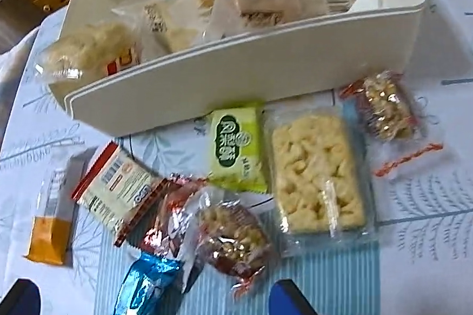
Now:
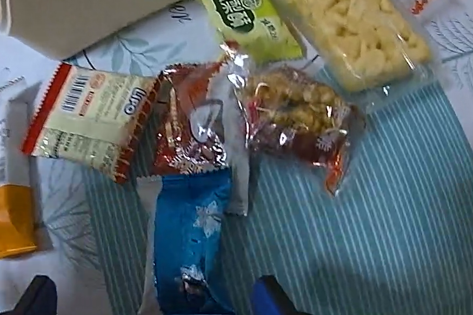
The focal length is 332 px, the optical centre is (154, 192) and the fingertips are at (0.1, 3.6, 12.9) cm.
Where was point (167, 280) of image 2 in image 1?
[119, 313]
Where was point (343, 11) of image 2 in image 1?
[300, 169]
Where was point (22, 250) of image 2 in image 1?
[54, 262]
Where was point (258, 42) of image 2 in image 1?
[233, 177]
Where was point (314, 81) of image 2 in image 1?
[252, 222]
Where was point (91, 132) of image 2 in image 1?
[111, 205]
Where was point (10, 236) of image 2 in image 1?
[48, 251]
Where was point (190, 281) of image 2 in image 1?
out of view
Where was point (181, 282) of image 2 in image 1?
out of view
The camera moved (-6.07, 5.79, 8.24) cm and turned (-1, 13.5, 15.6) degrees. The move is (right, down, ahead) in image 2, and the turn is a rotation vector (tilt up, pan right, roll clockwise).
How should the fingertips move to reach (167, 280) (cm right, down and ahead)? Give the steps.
Same point in image 1: (119, 313)
Lens distortion: small
With the camera's turn undone = (119, 313) rotated by (1, -13.5, -15.6) degrees = (73, 327)
Shift in x = 73 - 167 = -94 px
Pixels from centre = 73 - 154 = -81 px
Depth = (focal length * move right - pixels from centre * move ahead) / shift = (332 * (-6.07) - (-81) * 8.24) / (-94) = (-2015.24 - (-667.44)) / (-94) = -1347.8 / (-94) = 14.3 cm
Right of the camera = (x - centre x) * depth / focal length = (167 - 154) * 14.3 / 332 = 0.6 cm
Down from the camera = (y - centre y) * depth / focal length = (280 - 192) * 14.3 / 332 = 3.8 cm
Offset = (right, down, depth) - fingertips = (0.6, 3.8, 14.3) - (0.1, 3.6, 12.9) = (0.5, 0.2, 1.4) cm
Between the fingers? maybe
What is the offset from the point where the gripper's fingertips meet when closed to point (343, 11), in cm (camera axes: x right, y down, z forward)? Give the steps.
Same point in image 1: (300, 169)
Lens distortion: too large to triangulate
Estimated depth ~ 13.3 cm
Right of the camera ~ 9.8 cm
Down from the camera ~ -9.4 cm
Offset = (right, down, depth) - fingertips = (9.8, -9.4, 13.3) - (0.1, 3.6, 12.9) = (9.7, -13.0, 0.4) cm
Between the fingers? no
